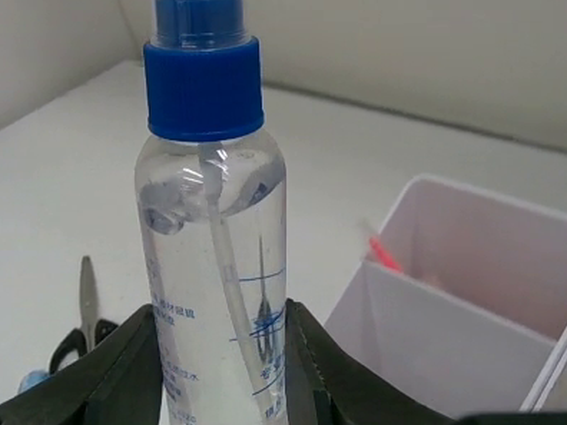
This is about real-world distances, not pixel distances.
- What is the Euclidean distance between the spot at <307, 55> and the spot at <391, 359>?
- 459 mm
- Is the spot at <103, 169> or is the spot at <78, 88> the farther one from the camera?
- The spot at <78, 88>
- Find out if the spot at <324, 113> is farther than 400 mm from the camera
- Yes
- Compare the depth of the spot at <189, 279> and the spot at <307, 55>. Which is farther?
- The spot at <307, 55>
